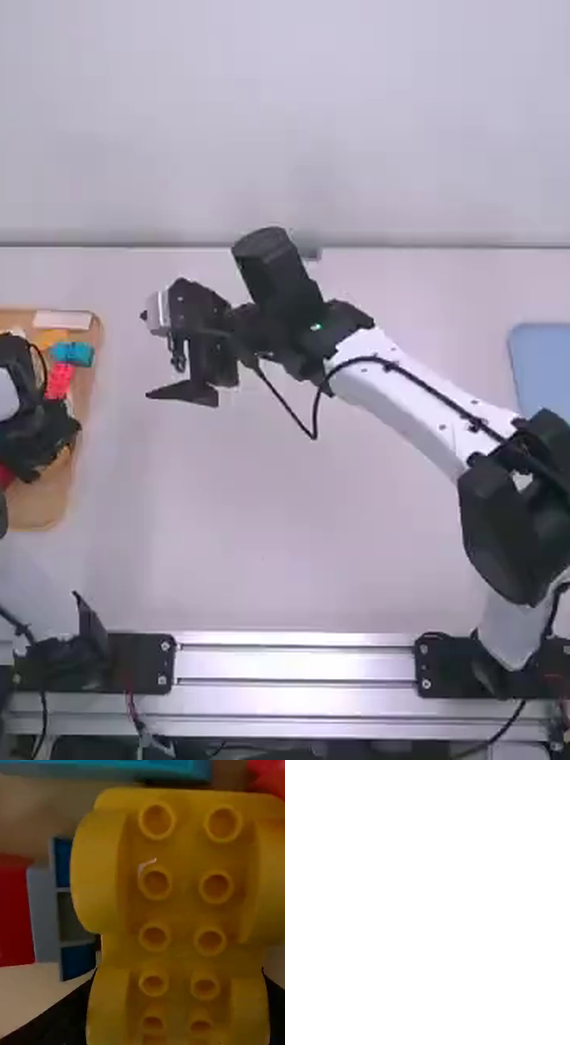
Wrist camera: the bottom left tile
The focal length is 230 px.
Prompt: how to center the jaws on the studded yellow plastic block seen at (183, 905)? left or right, up or down, how much
A rough figure will do.
Response: right 0.00 m, up 0.04 m

